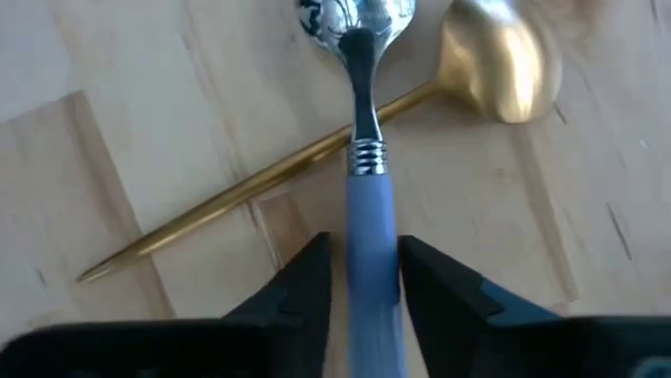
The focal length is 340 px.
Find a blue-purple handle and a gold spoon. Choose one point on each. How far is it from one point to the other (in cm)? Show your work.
Blue-purple handle: at (375, 330), depth ≈ 9.2 cm
Gold spoon: at (499, 68), depth ≈ 9.2 cm
Gap across the image ≈ 7.8 cm
Depth gap = 9.2 - 9.2 = 0.0 cm
Total distance = sqrt(gap across the image^2 + depth gap^2) = sqrt(7.8^2 + 0.0^2) = 7.8 cm
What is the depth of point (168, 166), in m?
0.113
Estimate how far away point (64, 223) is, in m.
0.119
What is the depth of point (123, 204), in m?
0.116
